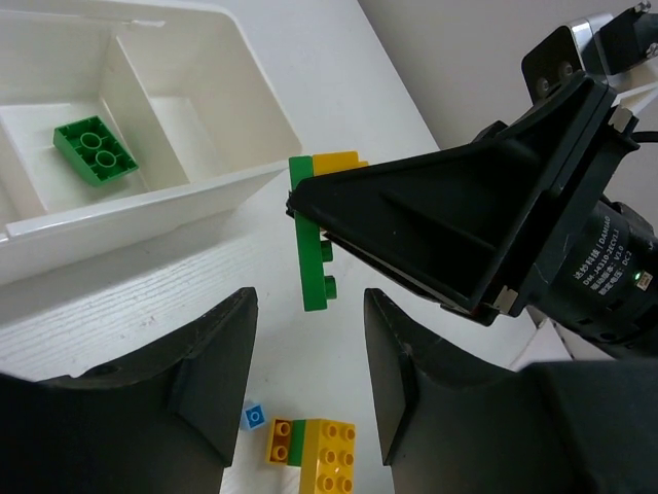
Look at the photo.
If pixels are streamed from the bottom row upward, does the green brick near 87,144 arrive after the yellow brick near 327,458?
yes
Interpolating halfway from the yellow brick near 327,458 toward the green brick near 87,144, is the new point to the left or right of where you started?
left
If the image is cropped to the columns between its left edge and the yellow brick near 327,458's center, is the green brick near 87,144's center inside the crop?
yes
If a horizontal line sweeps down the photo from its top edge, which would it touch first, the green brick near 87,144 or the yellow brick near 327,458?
the green brick
